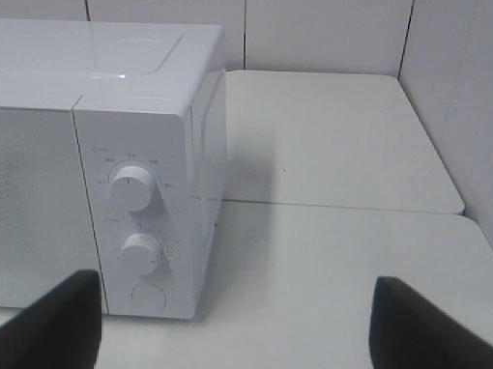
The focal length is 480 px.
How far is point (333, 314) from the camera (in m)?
0.532
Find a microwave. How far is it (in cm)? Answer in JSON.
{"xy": [78, 131], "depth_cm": 40.6}
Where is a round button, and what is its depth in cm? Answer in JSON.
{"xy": [134, 184], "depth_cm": 41.1}
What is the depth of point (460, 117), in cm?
75.3
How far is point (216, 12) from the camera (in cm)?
107.6
